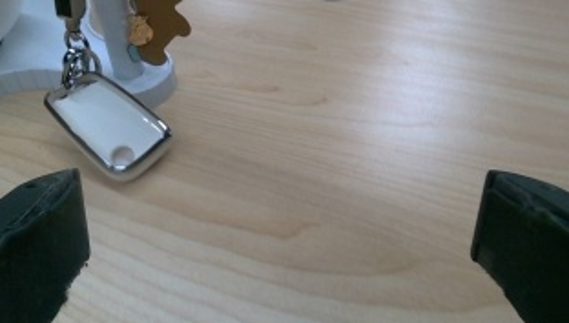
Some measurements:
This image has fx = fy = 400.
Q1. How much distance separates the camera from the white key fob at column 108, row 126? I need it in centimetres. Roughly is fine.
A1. Roughly 20 cm from the viewpoint.

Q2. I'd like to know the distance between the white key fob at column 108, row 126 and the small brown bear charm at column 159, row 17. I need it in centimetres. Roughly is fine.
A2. About 7 cm.

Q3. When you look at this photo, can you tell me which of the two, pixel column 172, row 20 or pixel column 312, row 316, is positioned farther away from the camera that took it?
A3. Farther: pixel column 172, row 20

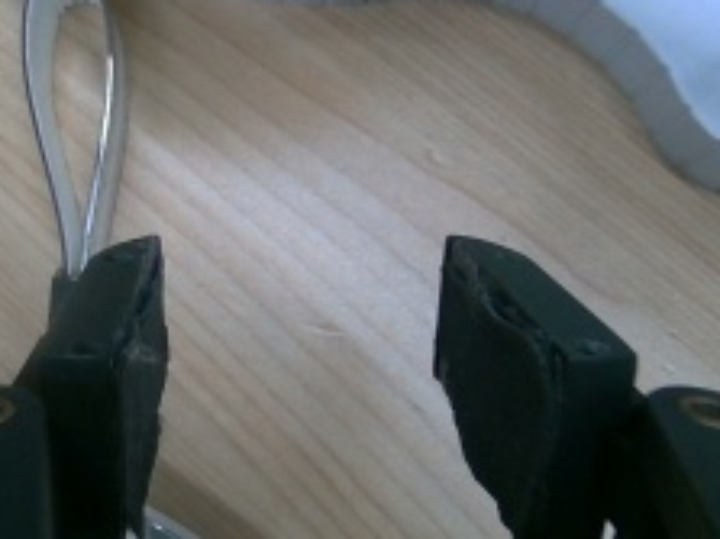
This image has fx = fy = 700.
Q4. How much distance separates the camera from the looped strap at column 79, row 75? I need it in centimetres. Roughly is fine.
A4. Roughly 16 cm from the viewpoint.

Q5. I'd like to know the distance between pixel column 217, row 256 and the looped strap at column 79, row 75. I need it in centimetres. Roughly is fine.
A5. About 6 cm.

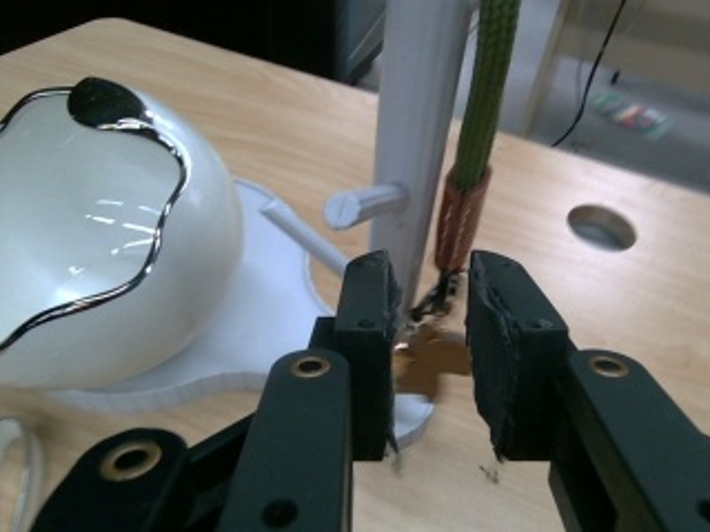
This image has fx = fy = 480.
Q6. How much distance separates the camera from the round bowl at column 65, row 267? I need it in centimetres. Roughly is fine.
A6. Roughly 26 cm from the viewpoint.

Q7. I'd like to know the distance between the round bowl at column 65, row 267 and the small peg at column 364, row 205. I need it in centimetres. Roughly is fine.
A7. About 22 cm.

